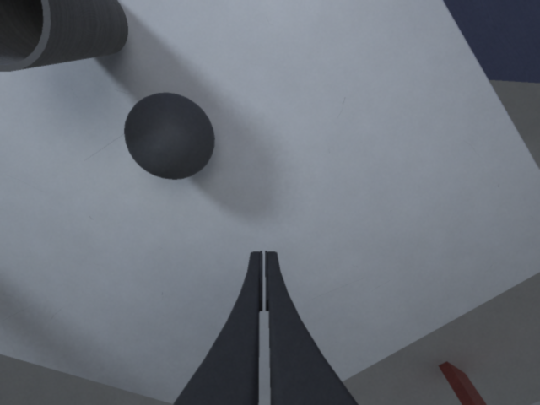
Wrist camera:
distance left right from fingers to the cup? (Unit: inches)
Answer:
4.1 in to the left
Which way to the ball from the tool tip, left or right?
Answer:
Left
For the fingertips to meet the surface at (x=29, y=39), what sideways, vertical and forward/back shift is required? (Unit: inches)
Answer:
6.1 in to the left, then 3.3 in up, then 4.8 in forward
my fingertips and the surface at (x=410, y=11): how far apart? (Unit: inches)
Answer:
Roughly 9.8 in
